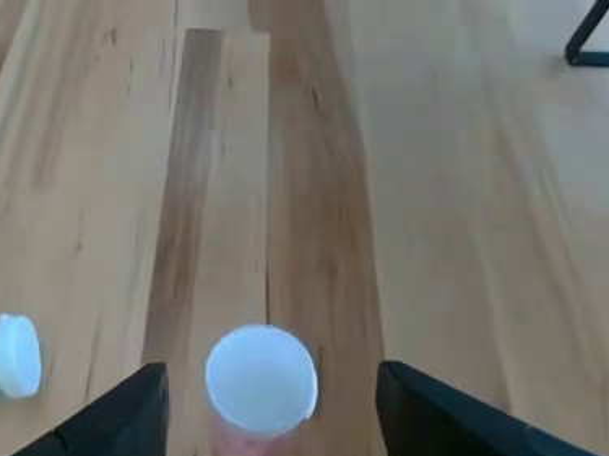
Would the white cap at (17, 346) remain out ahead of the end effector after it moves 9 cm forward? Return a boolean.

false

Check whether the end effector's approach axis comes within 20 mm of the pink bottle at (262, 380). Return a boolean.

true

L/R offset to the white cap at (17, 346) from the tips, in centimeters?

7.9 cm to the left

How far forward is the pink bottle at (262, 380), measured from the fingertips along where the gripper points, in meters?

0.012 m

